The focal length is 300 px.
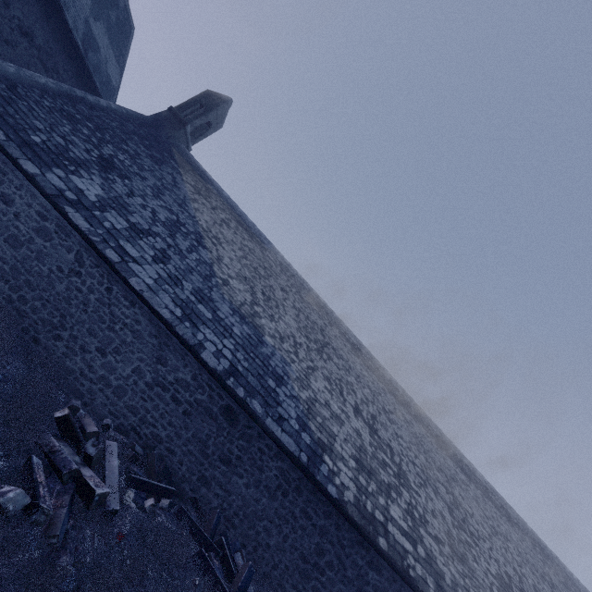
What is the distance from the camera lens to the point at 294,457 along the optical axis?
307 inches

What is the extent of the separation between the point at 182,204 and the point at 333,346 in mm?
8830

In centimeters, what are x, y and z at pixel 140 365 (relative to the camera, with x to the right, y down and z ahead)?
(-392, 176, 744)

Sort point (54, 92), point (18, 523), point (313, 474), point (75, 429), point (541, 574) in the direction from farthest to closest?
point (541, 574)
point (54, 92)
point (313, 474)
point (75, 429)
point (18, 523)

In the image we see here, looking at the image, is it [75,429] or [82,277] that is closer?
[75,429]

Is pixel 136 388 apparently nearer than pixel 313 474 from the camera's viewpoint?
Yes

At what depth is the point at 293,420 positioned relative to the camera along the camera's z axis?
8602 millimetres

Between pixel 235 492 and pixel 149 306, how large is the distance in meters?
5.18

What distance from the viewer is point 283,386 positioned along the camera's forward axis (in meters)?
9.23

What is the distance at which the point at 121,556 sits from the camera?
4449 mm

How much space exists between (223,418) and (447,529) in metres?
9.66

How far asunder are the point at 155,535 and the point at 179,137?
1629cm

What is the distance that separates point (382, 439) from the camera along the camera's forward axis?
37.7 ft

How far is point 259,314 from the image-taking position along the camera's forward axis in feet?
35.2

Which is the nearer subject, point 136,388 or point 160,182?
point 136,388

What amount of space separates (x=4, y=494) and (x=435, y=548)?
11.5 metres

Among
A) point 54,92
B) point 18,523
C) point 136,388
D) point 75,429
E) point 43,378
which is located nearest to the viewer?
point 18,523

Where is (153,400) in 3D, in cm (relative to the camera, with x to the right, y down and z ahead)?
(-356, 261, 737)

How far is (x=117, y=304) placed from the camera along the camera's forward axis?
7.58 meters

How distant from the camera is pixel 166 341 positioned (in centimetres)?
770

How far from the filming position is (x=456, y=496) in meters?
13.1

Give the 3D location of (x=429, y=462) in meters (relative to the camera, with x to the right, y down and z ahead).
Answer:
(6.04, 7.54, 13.37)

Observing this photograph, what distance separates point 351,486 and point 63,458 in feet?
23.9
